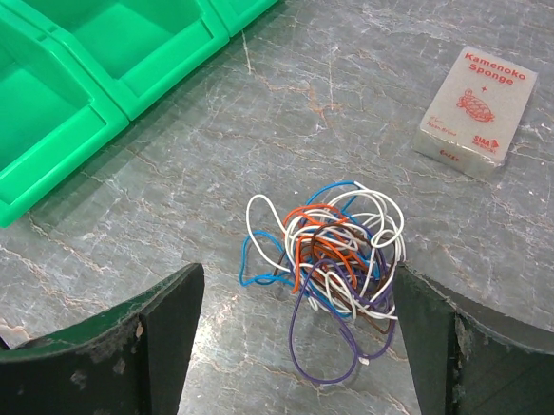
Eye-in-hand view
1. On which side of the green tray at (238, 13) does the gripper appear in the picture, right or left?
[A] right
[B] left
[A]
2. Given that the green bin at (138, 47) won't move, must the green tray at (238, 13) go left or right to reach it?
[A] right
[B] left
[B]
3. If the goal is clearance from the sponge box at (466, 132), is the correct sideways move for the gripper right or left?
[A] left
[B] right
[A]
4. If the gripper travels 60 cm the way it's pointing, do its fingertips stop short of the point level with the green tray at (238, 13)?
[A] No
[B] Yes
[A]
